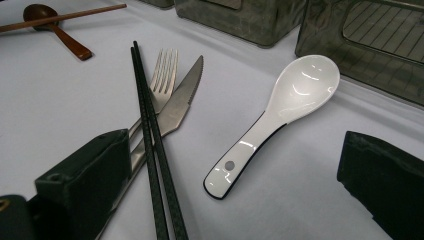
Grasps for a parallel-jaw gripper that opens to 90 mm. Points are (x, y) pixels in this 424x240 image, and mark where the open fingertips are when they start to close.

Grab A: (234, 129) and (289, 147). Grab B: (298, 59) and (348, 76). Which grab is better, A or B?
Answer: A

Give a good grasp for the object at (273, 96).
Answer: [[247, 112], [309, 140]]

